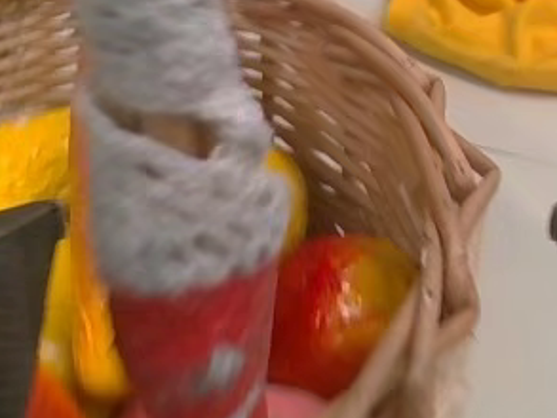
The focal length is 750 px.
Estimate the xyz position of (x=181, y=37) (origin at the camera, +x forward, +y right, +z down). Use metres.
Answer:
(0.080, -0.010, -0.019)

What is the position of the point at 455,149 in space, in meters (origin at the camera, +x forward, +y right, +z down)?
(0.197, 0.046, -0.016)

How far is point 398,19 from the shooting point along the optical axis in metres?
0.432

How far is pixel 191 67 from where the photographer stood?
8.1 cm

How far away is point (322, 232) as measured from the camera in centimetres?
26.8

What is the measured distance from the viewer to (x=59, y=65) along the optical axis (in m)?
0.284

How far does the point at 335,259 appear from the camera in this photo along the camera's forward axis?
0.216 metres

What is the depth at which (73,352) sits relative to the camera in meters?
0.203

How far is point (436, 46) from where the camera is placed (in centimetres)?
41.6

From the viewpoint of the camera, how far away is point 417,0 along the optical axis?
447mm

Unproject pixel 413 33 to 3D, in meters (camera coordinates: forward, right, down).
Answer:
(0.426, 0.077, -0.101)

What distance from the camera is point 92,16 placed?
7.9 centimetres
